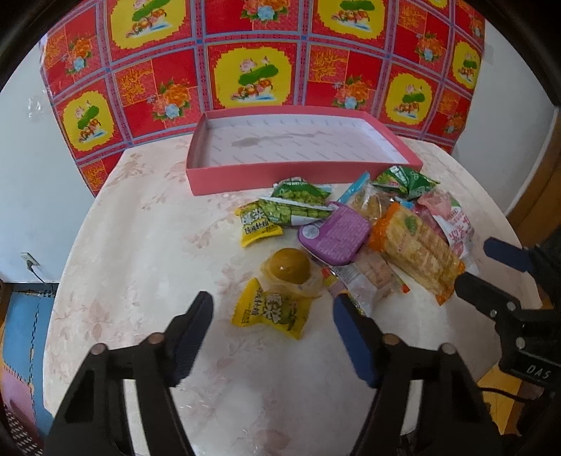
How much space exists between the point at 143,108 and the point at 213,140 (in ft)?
0.46

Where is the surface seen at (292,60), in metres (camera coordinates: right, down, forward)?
(0.032, -0.263, 0.233)

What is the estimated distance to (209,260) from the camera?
6.32 inches

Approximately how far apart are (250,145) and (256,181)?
0.308 ft

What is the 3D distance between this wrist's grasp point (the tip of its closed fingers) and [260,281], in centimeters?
2.2

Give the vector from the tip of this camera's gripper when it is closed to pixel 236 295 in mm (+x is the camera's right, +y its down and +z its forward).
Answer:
(-24, 4, 13)

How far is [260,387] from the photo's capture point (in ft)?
0.35

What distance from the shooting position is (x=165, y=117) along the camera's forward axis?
27.2 cm

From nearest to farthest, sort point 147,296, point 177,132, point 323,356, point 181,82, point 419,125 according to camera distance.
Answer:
point 323,356 < point 147,296 < point 181,82 < point 177,132 < point 419,125

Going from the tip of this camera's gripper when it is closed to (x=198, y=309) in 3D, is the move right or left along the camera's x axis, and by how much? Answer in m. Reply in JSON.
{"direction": "left", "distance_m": 0.034}

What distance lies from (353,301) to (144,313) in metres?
0.15

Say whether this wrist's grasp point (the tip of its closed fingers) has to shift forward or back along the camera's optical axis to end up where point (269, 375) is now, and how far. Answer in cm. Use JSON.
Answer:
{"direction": "back", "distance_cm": 2.0}

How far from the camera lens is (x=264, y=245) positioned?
0.17 m

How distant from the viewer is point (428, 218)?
164mm

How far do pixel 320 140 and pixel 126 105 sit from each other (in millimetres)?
312

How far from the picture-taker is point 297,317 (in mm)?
125

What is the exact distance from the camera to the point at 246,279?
151 millimetres

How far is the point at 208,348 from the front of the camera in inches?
4.71

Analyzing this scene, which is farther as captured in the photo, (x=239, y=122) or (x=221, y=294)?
(x=239, y=122)

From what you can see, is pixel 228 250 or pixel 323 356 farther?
pixel 228 250

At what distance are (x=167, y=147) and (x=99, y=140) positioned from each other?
15.3 centimetres

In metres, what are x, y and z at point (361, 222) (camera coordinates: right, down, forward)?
(0.074, -0.014, 0.166)

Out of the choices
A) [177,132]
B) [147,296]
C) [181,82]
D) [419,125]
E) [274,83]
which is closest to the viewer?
[147,296]

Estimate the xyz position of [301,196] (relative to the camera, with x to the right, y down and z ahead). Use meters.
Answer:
(0.023, -0.033, 0.161)

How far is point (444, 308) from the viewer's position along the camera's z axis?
0.434 feet

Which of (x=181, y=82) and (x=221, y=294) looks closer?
(x=221, y=294)

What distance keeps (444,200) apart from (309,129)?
0.23 meters
